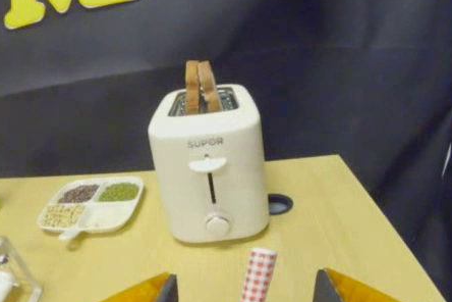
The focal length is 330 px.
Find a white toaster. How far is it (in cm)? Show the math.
Position in the image: (209, 148)
Opposite edges: (156, 171), (264, 157)
Size in pixels = sqrt((264 - 156)^2 + (171 - 157)^2) = 109 px
Actual size: about 11.8 cm
Depth = focal length * actual size / size in pixels = 330 * 11.8 / 109 = 35.7 cm
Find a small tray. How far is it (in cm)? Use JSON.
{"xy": [104, 214], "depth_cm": 42.5}
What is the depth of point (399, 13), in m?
0.62
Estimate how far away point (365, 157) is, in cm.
76.4
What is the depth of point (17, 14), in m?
0.54
